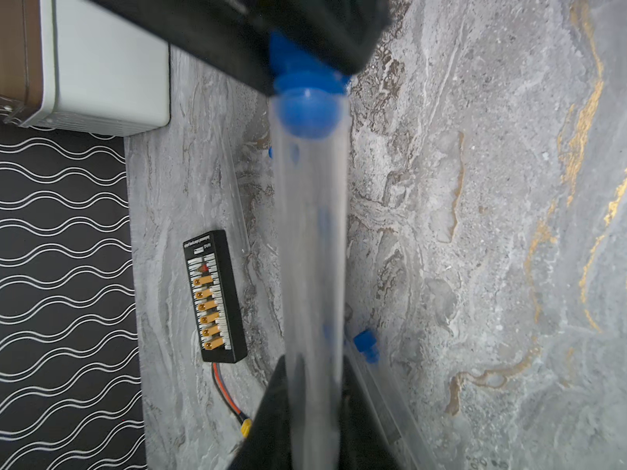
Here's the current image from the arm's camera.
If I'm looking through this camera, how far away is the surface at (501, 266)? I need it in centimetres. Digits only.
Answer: 15.9
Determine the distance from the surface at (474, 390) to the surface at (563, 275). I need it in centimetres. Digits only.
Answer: 8.8
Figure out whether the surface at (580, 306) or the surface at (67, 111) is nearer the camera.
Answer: surface at (580, 306)
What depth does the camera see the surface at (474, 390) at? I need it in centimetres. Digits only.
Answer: 17.5
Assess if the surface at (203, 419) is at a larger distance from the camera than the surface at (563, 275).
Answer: Yes.
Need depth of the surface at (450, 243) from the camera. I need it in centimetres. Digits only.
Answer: 17.5
